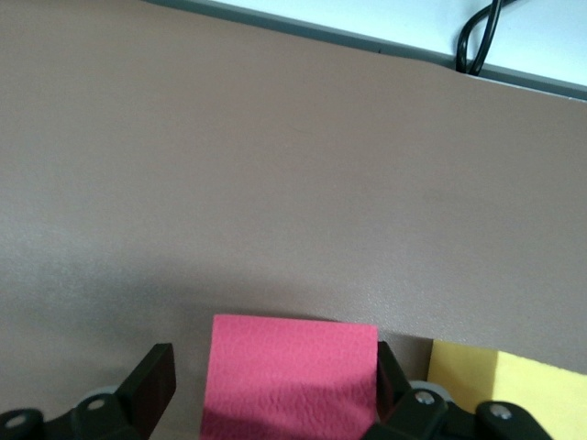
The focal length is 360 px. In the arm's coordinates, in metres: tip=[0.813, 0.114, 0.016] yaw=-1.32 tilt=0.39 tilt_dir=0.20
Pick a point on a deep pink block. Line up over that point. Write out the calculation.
Deep pink block: pixel (294, 379)
Spot straight below the gripper: (272, 350)
Offset right in the image ~ 0.009 m
Offset up in the image ~ -0.008 m
Image right, in the arm's axes = (cos(yaw), sin(yaw)) = (cos(-1.32), sin(-1.32)) = (0.248, -0.969)
Image up, in the arm's axes = (-sin(yaw), cos(yaw)) = (0.969, 0.248)
Move = offset right * image right + offset up * image up = 0.009 * (0.248, -0.969) + (-0.008) * (0.969, 0.248) = (-0.006, -0.011) m
Goal = tip + move = (0.813, 0.114) + (-0.006, -0.011) = (0.807, 0.103) m
Distance to move = sqrt((-0.006)**2 + (-0.011)**2) = 0.013 m
Lined up to begin with (within 0.02 m)? 0.013 < 0.02, so yes
